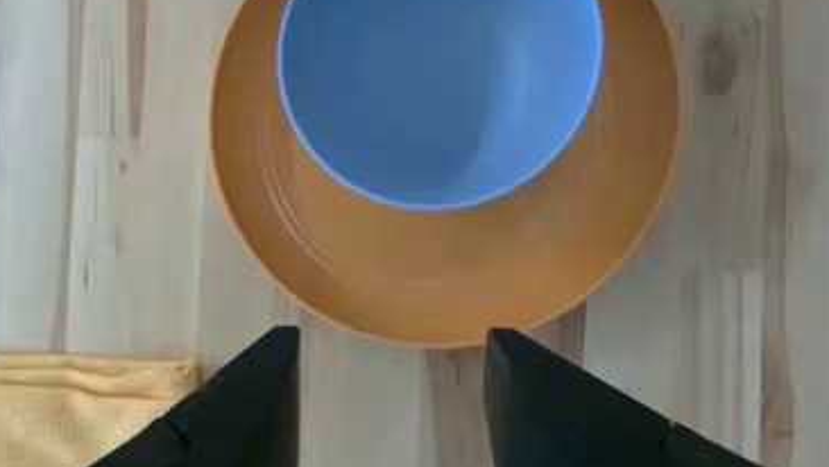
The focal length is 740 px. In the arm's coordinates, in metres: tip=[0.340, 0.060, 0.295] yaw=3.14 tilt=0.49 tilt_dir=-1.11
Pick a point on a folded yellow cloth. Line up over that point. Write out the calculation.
Folded yellow cloth: pixel (55, 422)
Going straight down, the gripper lands at: (487, 317)
Error right in the picture ≈ -0.254 m
Error up in the picture ≈ -0.063 m
Picture right, in the arm's axes = (cos(yaw), sin(yaw)) = (cos(3.14), sin(3.14)) = (-1.000, 0.002)
Picture up, in the arm's axes = (-sin(yaw), cos(yaw)) = (-0.002, -1.000)
Move = error right × picture right + error up × picture up = -0.254 × (-1.000, 0.002) + (-0.063) × (-0.002, -1.000) = (0.254, 0.062) m
New position = tip + move = (0.340, 0.060) + (0.254, 0.062) = (0.594, 0.122) m
Length of the move = √(0.254² + 0.062²) = 0.261 m
Lined up already (within 0.02 m)? 0.261 ≥ 0.02, so no
